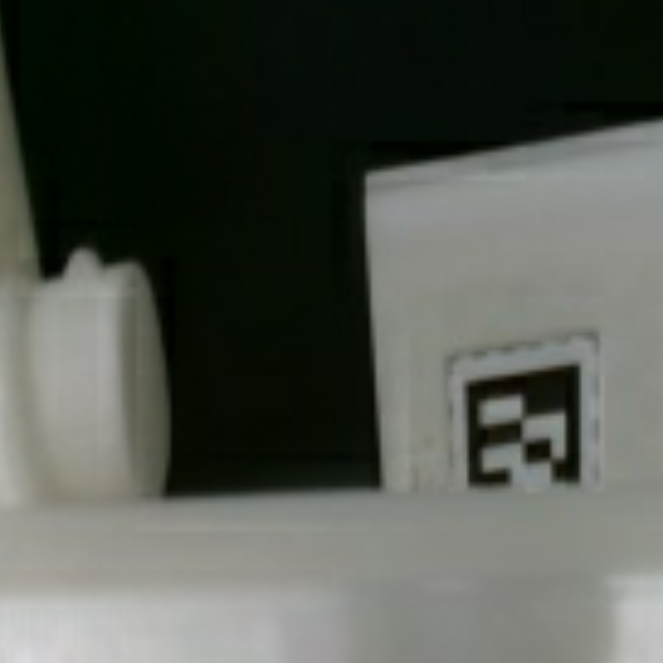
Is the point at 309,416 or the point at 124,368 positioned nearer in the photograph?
the point at 124,368

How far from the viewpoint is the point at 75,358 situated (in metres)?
0.104

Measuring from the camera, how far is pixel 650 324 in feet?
0.416

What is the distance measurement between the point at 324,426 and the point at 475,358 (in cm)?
3.0

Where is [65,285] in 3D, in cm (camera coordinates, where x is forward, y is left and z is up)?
(10.8, 3.5, 0.3)

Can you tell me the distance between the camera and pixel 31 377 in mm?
103

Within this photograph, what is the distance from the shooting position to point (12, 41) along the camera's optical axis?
0.134 meters

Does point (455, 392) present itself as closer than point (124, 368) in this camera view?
No

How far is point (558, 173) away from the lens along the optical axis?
0.411 feet

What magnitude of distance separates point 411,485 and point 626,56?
0.056 metres

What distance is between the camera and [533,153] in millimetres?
127

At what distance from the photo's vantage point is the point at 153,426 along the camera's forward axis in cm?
11.2

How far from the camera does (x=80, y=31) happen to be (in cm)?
13.3

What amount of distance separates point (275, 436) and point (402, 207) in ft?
0.117

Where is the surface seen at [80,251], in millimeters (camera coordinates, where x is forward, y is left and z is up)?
(140, 43, 8)

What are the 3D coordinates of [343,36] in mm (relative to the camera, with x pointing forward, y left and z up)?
(131, -2, 28)

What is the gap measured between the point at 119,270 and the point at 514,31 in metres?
0.068

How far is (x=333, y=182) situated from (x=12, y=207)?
5.1 cm

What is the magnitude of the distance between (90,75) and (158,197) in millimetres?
15

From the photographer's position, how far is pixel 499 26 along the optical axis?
129 mm

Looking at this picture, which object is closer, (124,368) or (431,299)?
(124,368)
